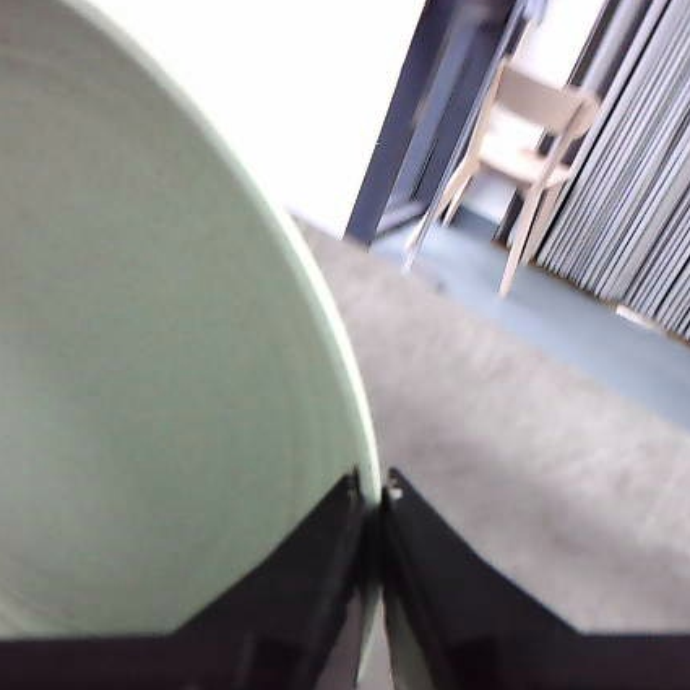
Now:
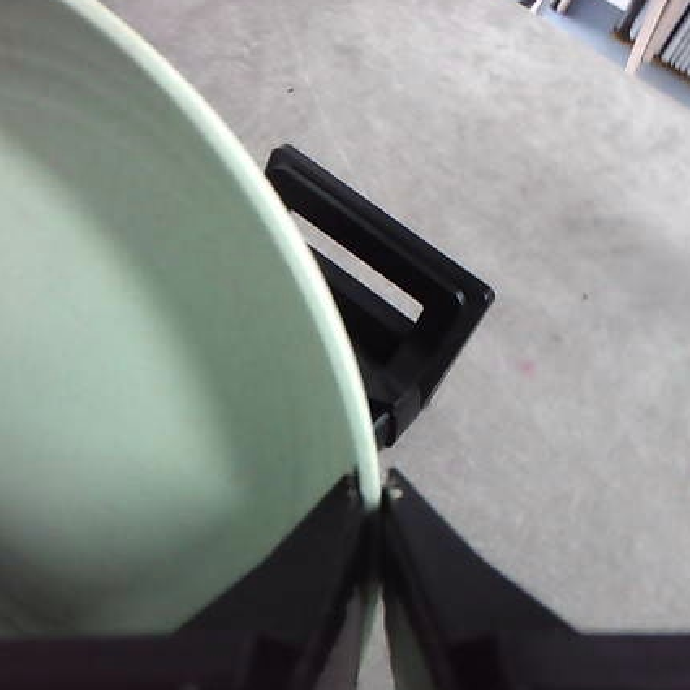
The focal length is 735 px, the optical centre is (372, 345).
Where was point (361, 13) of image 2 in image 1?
hidden
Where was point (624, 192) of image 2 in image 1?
[463, 419]
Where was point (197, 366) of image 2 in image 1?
hidden
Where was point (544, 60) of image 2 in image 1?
[399, 306]
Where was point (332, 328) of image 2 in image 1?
moved
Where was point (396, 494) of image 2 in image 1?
on the gripper
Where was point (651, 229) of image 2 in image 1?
[486, 451]
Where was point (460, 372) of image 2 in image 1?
hidden
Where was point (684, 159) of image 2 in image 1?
[516, 385]
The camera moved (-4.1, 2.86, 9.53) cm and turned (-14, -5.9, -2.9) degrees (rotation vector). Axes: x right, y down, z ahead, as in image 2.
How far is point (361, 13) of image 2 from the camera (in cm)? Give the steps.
In image 1: hidden, so can't triangulate
Estimated depth ≈ 63.1 cm
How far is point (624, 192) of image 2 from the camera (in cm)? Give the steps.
In image 1: (463, 419)
Lens distortion: small
With the camera's turn undone = (463, 419) rotated by (14, 5.9, 2.9) degrees = (543, 245)
Disparity in x = 543 - 624 = -81 px
Pixels from centre = 543 - 372 = 171 px
Depth = (focal length × move right - pixels from centre × move ahead) / disparity = (735 × (-4.1) - 171 × 9.53) / (-81) = (-3013.5 - 1629.63) / (-81) = -4643.13 / (-81) = 57.3 cm
